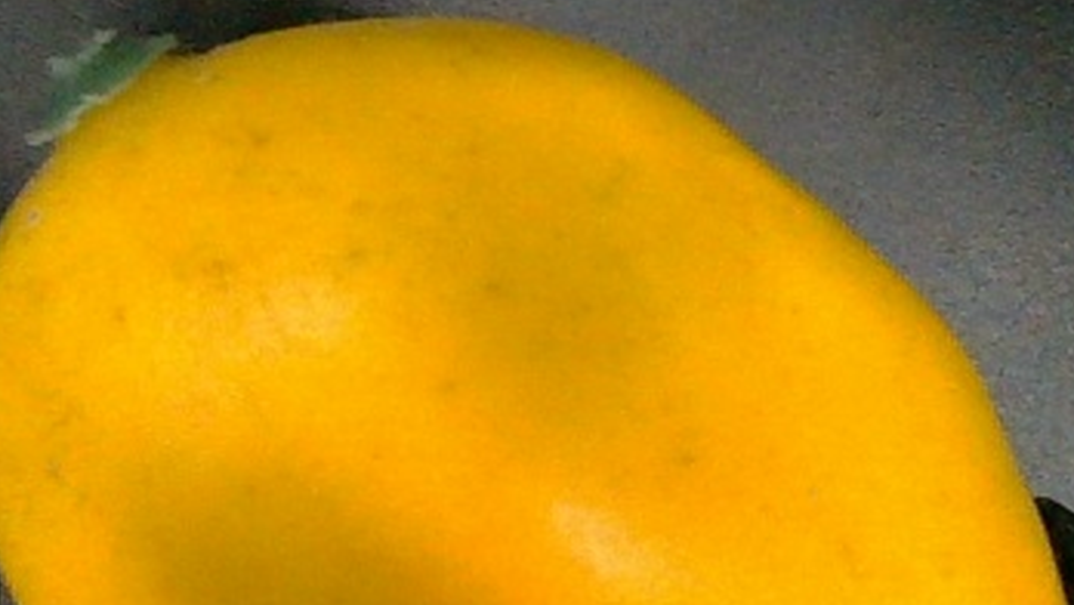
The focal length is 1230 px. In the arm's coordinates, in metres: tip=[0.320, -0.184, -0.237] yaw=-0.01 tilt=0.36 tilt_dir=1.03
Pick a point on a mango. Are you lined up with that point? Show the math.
Mango: pixel (526, 520)
Where the gripper would land: (471, 531)
Error right in the image ≈ -0.006 m (measured in the arm's xy plane; from this camera angle, the point appears right of the landing spot)
Error up in the image ≈ 0.015 m
Image right, in the arm's axes = (cos(yaw), sin(yaw)) = (cos(-0.01), sin(-0.01)) = (1.000, -0.010)
Image up, in the arm's axes = (-sin(yaw), cos(yaw)) = (0.010, 1.000)
Move = error right × image right + error up × image up = -0.006 × (1.000, -0.010) + 0.015 × (0.010, 1.000) = (-0.006, 0.015) m
Target = tip + move = (0.320, -0.184) + (-0.006, 0.015) = (0.314, -0.169) m
Distance to move = √((-0.006)² + 0.015²) = 0.016 m
Lined up (within 0.02 m)? 0.016 < 0.02, so yes
